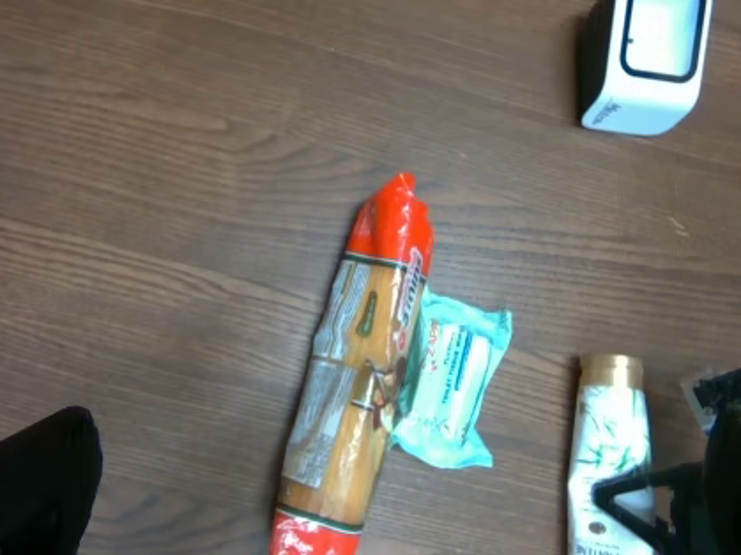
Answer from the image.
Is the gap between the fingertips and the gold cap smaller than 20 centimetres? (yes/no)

no

